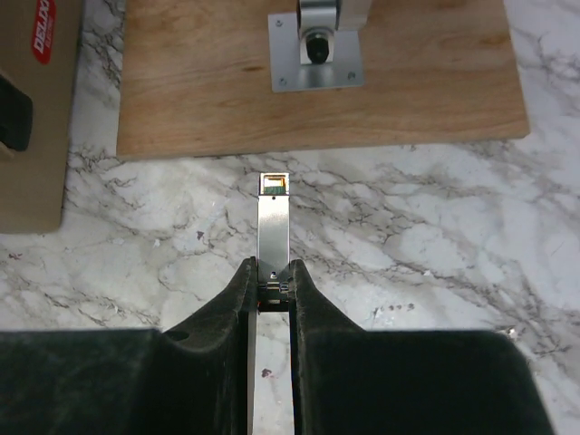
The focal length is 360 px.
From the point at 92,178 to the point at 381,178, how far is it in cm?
31.4

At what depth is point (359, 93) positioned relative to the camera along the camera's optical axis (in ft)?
1.260

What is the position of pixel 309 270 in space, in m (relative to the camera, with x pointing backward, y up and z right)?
(-0.360, -0.051, 0.017)

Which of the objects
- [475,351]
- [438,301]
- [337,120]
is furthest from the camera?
[337,120]

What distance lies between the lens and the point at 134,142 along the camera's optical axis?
1.248ft

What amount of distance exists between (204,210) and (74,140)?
6.86 inches

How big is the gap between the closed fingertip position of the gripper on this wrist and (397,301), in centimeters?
23.8

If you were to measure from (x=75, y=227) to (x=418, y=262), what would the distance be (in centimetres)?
36.2

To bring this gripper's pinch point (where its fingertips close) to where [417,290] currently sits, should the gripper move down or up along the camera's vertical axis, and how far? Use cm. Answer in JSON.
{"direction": "down", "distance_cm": 5.1}

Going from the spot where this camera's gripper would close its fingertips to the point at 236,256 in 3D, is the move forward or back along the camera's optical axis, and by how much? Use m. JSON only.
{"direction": "forward", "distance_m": 0.216}

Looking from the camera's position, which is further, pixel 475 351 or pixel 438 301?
pixel 438 301

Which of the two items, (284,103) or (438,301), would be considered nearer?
(438,301)

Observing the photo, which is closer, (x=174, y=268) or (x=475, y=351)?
(x=475, y=351)

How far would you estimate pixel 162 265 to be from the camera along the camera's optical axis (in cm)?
36.6

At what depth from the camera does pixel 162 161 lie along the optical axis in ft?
1.277

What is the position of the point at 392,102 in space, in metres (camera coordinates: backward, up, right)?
(-0.381, 0.126, 0.108)

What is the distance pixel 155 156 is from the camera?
1.250 ft

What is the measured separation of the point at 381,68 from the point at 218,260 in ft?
0.895

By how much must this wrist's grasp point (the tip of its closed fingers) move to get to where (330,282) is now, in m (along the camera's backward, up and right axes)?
(-0.208, -0.043, 0.043)

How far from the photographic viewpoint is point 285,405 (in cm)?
33.4

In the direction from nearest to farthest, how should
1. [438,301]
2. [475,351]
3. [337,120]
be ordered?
[475,351] → [438,301] → [337,120]

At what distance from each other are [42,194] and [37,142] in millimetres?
49

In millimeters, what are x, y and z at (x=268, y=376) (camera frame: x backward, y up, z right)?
(-340, -151, -23)

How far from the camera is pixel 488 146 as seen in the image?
1.250 ft

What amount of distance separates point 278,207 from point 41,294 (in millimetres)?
344

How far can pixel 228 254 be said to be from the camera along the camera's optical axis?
0.366 meters

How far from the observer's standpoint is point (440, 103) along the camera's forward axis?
37.9 cm
